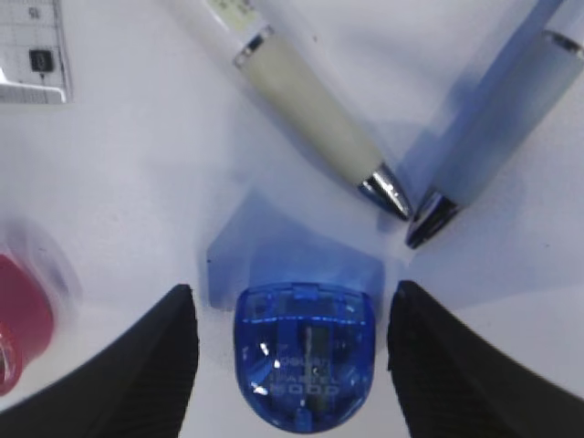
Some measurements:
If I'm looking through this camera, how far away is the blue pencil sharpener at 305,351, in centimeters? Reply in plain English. Relative to the camera, the blue pencil sharpener at 305,351 sits at a depth of 11.4 centimeters.
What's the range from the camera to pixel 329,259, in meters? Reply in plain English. From where the picture was taken, pixel 329,259 is about 0.124 meters away.
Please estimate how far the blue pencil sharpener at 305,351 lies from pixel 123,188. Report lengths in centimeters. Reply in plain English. The blue pencil sharpener at 305,351 and pixel 123,188 sit about 6.4 centimeters from each other.
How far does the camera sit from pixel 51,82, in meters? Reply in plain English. The camera is separated from pixel 51,82 by 0.110 meters.
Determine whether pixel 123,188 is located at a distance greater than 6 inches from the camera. No
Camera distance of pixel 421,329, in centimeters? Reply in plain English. Pixel 421,329 sits 9.4 centimeters from the camera.
